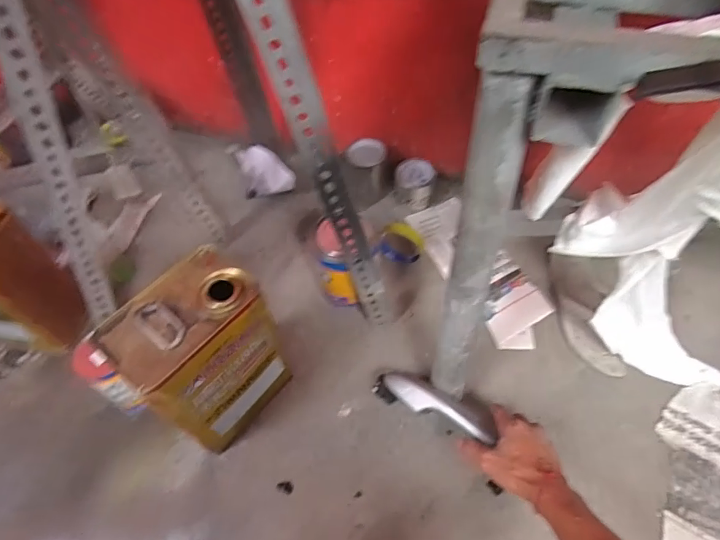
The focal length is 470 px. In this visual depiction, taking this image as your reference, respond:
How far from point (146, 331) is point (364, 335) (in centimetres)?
35.6

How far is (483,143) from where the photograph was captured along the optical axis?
0.418 meters

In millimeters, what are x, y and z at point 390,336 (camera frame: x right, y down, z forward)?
(50, 108, 760)

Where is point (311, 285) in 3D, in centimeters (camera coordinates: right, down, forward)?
(-8.6, 2.6, 82.8)

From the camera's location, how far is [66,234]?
0.599 m

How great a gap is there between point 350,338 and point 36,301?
1.577ft

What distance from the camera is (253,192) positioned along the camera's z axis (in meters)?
0.936

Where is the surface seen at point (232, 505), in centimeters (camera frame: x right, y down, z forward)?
(-17.0, 31.4, 62.5)

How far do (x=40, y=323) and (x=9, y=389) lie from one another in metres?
0.114

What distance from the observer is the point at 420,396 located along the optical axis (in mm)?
646

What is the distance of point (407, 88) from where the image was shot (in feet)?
2.714

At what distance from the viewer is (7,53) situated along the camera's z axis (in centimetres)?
42.7

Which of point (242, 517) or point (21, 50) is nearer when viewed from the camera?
point (21, 50)

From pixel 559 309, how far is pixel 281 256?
1.609 ft

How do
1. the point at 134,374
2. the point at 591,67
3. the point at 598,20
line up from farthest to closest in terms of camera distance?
1. the point at 134,374
2. the point at 598,20
3. the point at 591,67

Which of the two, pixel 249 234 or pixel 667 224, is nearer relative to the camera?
pixel 667 224

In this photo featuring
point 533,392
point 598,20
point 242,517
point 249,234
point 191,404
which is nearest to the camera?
point 598,20

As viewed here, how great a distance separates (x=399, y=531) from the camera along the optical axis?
0.605 meters

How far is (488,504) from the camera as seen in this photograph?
24.06 inches

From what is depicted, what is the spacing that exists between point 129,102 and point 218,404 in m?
0.428

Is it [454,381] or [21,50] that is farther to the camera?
[454,381]

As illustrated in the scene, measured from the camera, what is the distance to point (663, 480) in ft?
2.063

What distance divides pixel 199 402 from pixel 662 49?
543 mm
